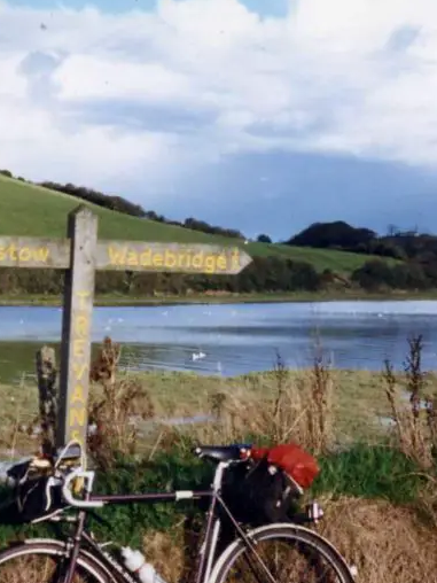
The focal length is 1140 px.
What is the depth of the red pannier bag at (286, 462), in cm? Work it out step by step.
Edge pixels: (253, 448), (311, 485)
True size: about 38.1 cm
Apparent size = sqrt((311 - 253)^2 + (485 - 448)^2) = 69 px
Distance from the camera = focal length * true size / apparent size = 1140 * 38.1 / 69 = 629.5 cm
